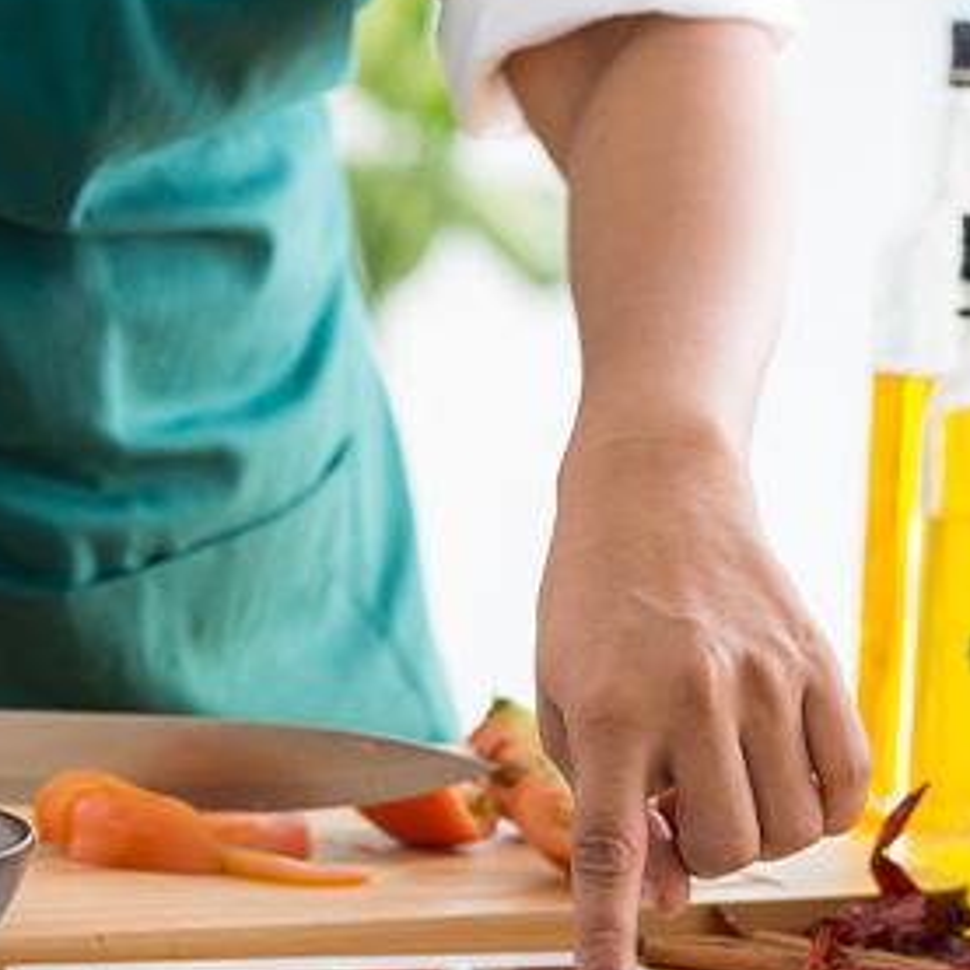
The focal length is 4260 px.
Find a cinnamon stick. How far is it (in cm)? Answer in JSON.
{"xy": [761, 957], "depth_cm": 146.3}
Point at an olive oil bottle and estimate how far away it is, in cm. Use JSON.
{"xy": [933, 351], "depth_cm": 180.3}
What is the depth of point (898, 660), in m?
1.779
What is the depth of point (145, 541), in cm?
191.4
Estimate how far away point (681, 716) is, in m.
1.340
